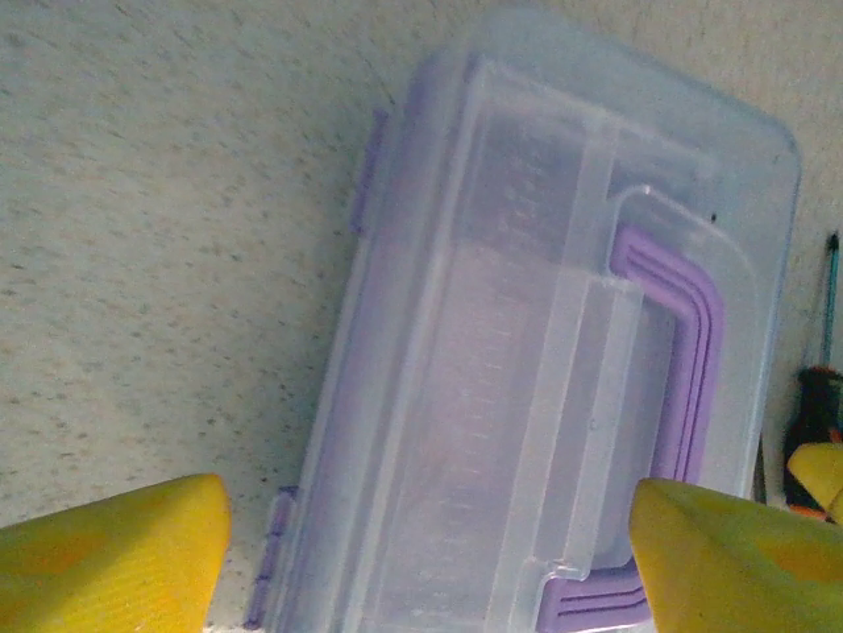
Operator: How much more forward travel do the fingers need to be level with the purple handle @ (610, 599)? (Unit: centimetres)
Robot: approximately 3.9 cm
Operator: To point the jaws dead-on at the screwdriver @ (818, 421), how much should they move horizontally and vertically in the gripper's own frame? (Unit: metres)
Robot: right by 0.257 m; down by 0.141 m
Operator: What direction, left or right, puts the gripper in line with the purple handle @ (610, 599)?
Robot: right
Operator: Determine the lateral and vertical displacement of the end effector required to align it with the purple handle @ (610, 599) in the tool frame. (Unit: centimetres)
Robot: right by 5.9 cm; down by 8.4 cm
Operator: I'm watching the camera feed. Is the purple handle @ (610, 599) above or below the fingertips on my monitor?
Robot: below
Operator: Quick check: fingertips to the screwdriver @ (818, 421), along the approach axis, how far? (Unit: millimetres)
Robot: approximately 204 mm
